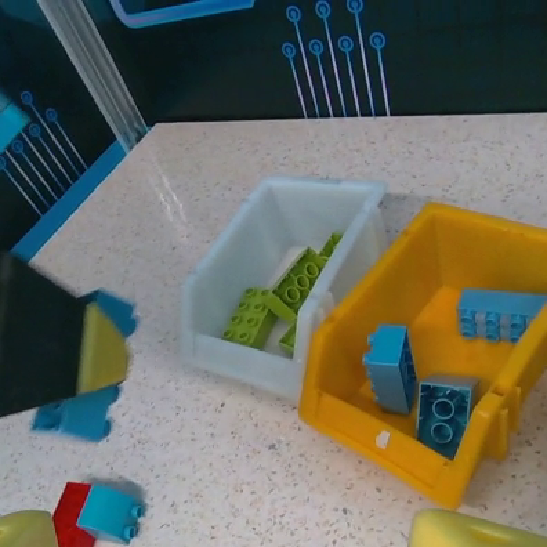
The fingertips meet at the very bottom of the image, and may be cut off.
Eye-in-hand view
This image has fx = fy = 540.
Q: The distance from the gripper fingertips to the white bin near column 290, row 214 is what? I need it in m.
A: Estimated at 0.437 m.
Q: Is the gripper to the left of the blue brick near column 388, row 359 in the image? True or false?
A: true
Q: How deep is the blue brick near column 388, row 359 relative to the fingertips, in the gripper's pointing direction? I need it in m.
A: About 0.229 m along the axis.
